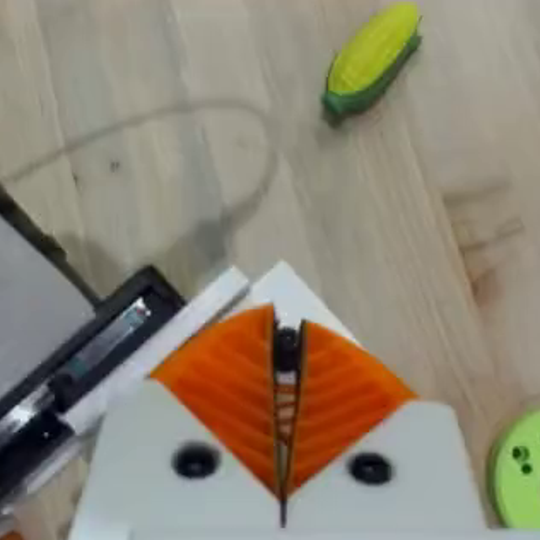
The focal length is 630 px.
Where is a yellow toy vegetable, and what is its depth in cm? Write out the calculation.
Location: (371, 57)
Edge pixels: (347, 42), (391, 80)
Size in the image = sqrt((391 - 347)^2 + (80 - 42)^2) = 58 px
True size: about 3.6 cm
Distance = focal length * true size / size in the image = 630 * 3.6 / 58 = 39.1 cm
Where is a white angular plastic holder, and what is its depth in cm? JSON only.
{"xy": [209, 306], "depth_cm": 20.6}
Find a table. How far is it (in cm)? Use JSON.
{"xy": [224, 98], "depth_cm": 41.6}
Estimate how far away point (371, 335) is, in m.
0.390
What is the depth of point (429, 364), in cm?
38.7
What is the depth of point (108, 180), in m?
0.407
